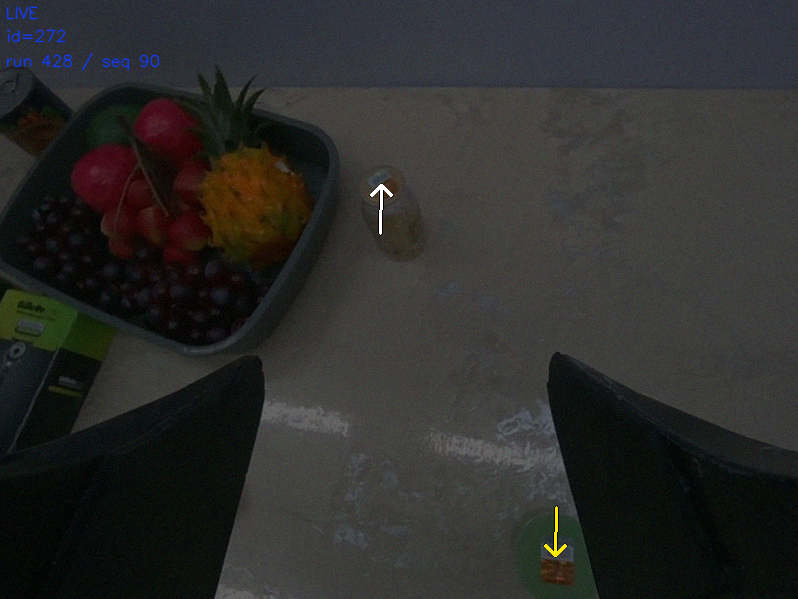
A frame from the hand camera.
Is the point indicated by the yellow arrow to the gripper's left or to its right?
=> Right
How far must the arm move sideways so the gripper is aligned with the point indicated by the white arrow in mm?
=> 21 millimeters left
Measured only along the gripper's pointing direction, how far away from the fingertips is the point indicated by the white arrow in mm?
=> About 255 millimeters
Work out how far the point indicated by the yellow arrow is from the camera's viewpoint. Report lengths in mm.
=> About 277 millimeters
